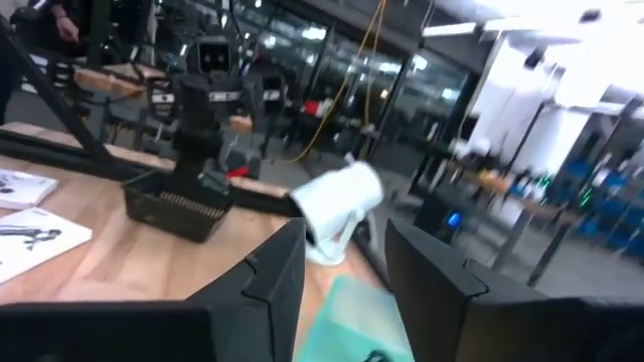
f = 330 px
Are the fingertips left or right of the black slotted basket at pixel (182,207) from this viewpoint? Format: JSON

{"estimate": "right"}

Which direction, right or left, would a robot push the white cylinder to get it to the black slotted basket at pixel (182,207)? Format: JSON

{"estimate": "left"}

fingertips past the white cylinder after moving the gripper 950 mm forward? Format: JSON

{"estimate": true}

